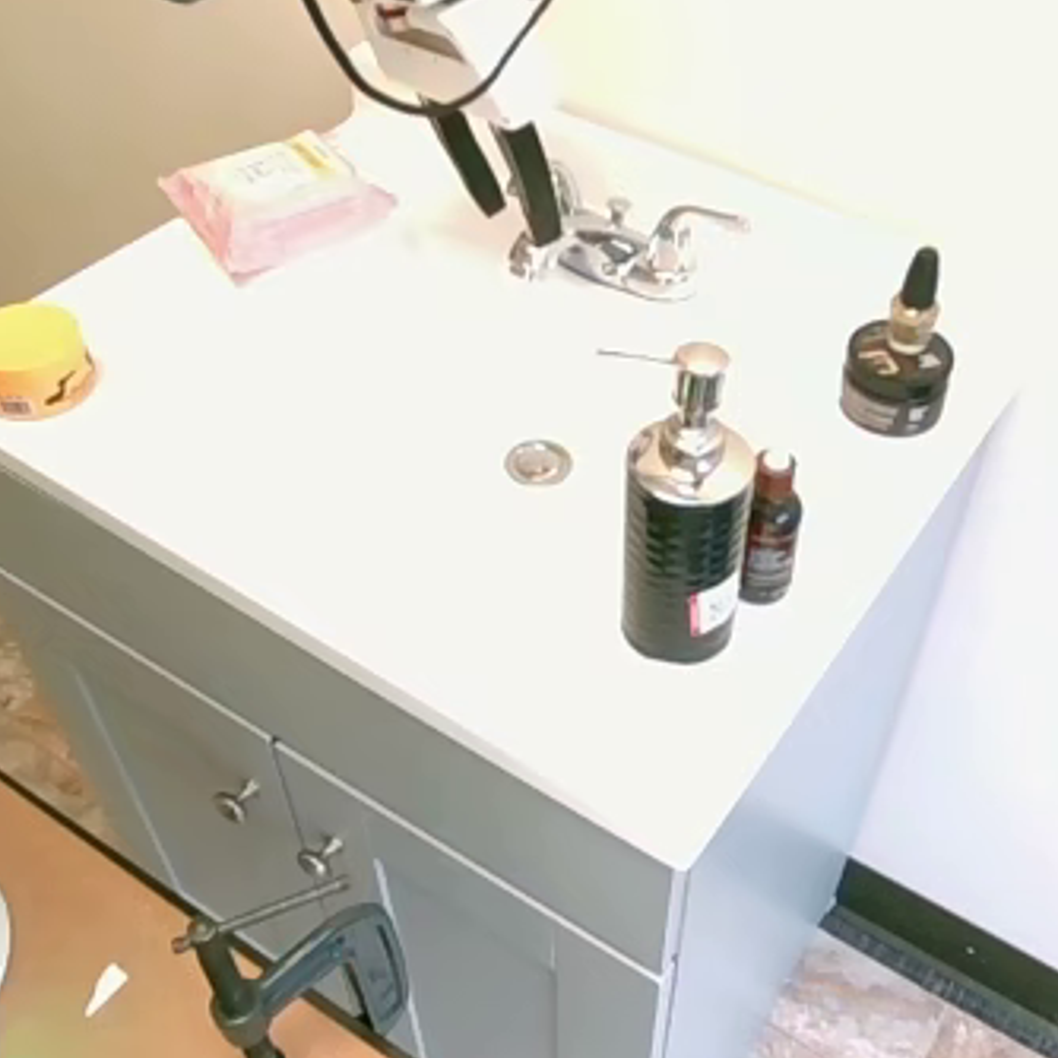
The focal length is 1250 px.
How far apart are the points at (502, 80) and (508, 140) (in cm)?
5.9
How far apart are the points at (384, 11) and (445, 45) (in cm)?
4.9
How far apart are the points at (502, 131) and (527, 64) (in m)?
0.054
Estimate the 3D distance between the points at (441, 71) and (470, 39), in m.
0.077
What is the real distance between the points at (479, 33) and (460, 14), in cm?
1.4
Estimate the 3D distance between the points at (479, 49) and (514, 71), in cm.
2.3
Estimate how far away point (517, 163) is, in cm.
77.1
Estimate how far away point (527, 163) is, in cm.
77.5
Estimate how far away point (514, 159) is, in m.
0.769
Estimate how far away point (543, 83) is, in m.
0.714
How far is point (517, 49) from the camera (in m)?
0.701
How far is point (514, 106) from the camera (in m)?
0.711
